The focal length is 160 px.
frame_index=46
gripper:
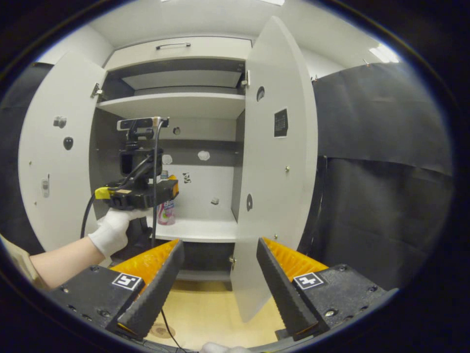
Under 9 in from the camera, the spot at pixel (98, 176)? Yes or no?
no
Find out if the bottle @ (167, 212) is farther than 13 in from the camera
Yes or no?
yes
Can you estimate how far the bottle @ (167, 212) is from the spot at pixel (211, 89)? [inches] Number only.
24.8
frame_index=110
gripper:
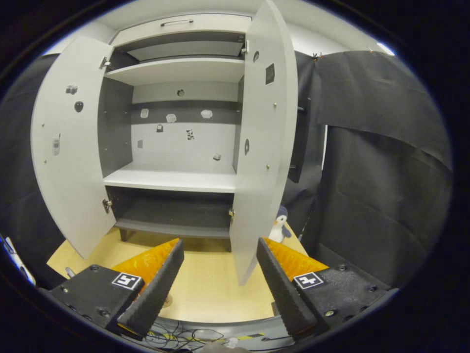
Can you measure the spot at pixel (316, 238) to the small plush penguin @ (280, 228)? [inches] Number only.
21.7
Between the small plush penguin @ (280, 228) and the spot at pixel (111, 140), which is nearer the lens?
spot at pixel (111, 140)
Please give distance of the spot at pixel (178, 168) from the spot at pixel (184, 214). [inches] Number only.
9.3
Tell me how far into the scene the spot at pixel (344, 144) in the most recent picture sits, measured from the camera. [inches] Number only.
28.2
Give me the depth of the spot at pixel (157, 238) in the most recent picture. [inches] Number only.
23.5
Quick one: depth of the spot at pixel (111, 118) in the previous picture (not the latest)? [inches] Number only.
16.3
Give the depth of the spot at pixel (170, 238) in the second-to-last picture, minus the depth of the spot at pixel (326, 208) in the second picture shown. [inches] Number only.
-18.2
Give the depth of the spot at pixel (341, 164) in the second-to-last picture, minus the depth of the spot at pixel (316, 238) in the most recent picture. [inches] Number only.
-6.1
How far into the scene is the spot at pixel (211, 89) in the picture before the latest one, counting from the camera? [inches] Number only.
24.6
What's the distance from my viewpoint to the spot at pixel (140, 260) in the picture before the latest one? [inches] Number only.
3.5
